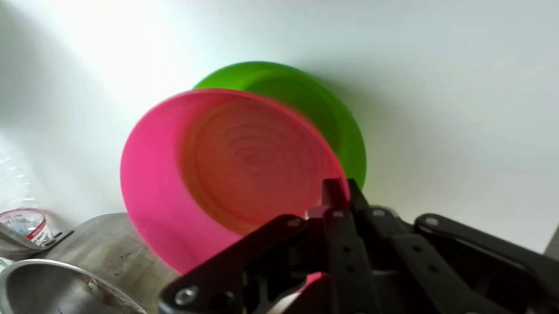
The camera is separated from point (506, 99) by 19.2 centimeters.
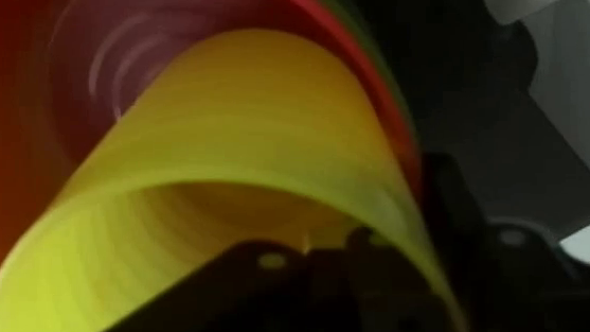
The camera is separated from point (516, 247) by 12.9 centimeters.
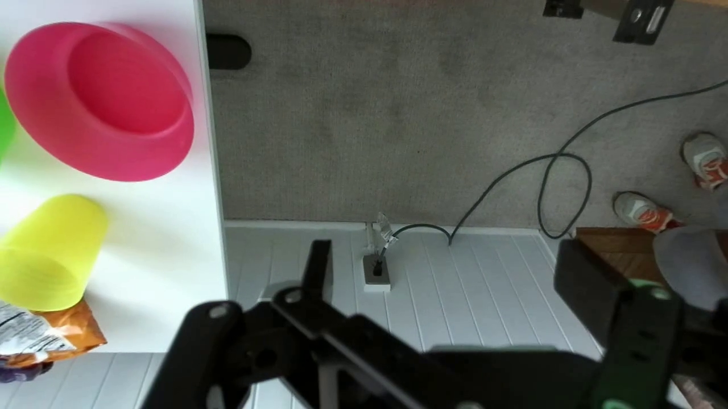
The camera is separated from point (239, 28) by 103.0 centimeters.
